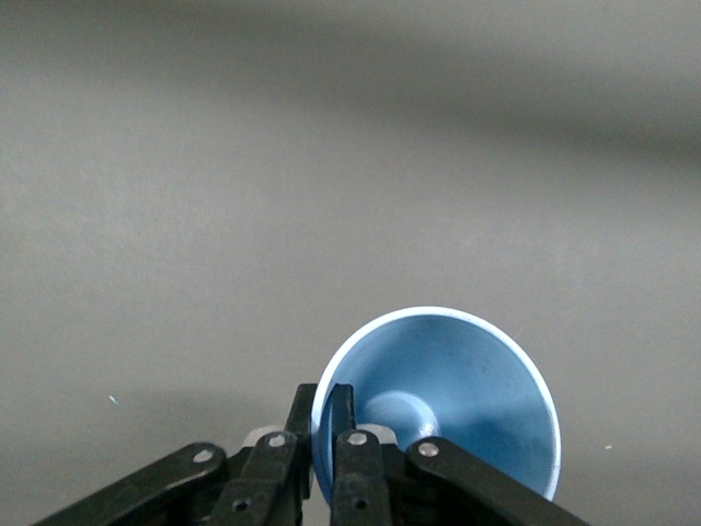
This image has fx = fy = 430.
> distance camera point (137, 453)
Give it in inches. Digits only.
13.2
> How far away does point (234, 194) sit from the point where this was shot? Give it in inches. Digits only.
14.8
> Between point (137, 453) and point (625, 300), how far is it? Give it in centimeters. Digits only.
47.1
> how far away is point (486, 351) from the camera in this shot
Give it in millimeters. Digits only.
176
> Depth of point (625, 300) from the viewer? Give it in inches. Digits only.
16.8
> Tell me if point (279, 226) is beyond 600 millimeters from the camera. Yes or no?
no
